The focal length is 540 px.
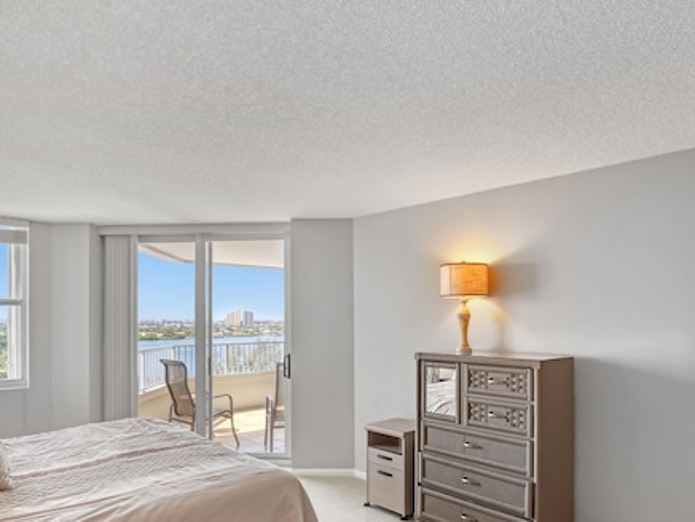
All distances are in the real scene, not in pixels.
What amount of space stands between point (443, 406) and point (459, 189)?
1619mm

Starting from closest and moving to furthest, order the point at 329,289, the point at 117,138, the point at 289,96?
the point at 289,96 → the point at 117,138 → the point at 329,289

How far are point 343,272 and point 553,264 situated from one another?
2061mm

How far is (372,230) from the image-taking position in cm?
514

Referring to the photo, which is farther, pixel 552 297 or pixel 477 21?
pixel 552 297

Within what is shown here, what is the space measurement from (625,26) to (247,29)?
1240 mm

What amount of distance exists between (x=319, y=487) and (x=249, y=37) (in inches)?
157

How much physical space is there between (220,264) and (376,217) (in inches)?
69.7

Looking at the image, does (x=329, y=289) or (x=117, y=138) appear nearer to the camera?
(x=117, y=138)

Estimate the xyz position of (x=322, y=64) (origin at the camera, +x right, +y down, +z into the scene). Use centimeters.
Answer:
(-10, -74, 210)

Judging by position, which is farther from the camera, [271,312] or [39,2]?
[271,312]

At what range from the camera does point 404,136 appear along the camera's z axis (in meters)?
2.96

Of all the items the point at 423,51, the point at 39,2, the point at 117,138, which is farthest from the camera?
the point at 117,138

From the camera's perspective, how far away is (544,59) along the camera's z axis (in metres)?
2.10

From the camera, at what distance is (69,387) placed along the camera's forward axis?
541 centimetres

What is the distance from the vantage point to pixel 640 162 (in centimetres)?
349

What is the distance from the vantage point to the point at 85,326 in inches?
214

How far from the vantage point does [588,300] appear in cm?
365

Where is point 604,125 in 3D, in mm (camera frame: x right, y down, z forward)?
(1289, -676, 2843)

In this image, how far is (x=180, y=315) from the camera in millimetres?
5624

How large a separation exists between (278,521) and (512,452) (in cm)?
156

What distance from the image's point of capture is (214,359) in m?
5.58

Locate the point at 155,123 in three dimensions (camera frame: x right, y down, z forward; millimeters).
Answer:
(-962, -682, 2706)
